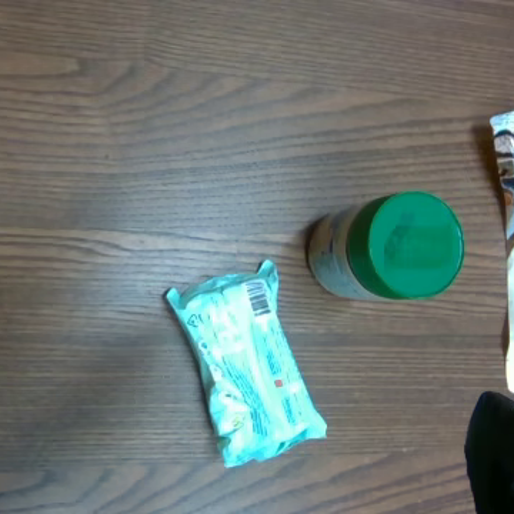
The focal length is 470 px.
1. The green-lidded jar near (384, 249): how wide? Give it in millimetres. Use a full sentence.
The green-lidded jar near (384, 249) is approximately 60 mm in width.
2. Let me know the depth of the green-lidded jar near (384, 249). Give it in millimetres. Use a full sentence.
The green-lidded jar near (384, 249) is at a depth of 268 mm.
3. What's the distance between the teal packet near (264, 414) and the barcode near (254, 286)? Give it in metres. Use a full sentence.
The vector from the teal packet near (264, 414) to the barcode near (254, 286) has a length of 0.086 m.
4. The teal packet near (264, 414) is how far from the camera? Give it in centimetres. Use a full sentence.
Relative to the camera, the teal packet near (264, 414) sits at a depth of 30.9 cm.
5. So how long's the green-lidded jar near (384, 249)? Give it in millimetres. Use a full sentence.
The span of the green-lidded jar near (384, 249) along its longest direction is 99 mm.
